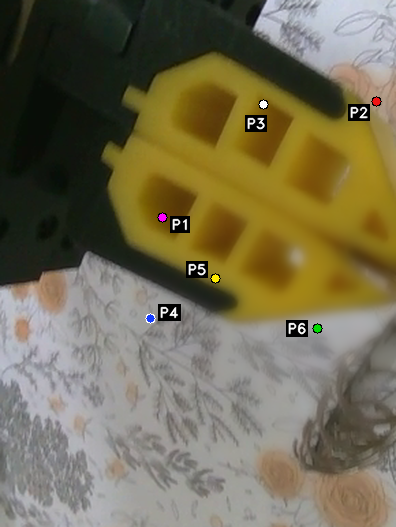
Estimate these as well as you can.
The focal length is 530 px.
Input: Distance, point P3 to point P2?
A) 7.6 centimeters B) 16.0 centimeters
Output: B) 16.0 centimeters
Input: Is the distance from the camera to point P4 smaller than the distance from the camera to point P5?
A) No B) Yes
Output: A) No
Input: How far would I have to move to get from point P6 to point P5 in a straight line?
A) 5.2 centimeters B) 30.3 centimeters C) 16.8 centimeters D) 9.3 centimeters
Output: C) 16.8 centimeters
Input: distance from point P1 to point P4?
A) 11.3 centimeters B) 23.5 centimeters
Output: B) 23.5 centimeters
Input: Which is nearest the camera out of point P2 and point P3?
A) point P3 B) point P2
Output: A) point P3
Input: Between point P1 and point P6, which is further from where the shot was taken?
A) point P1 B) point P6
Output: B) point P6
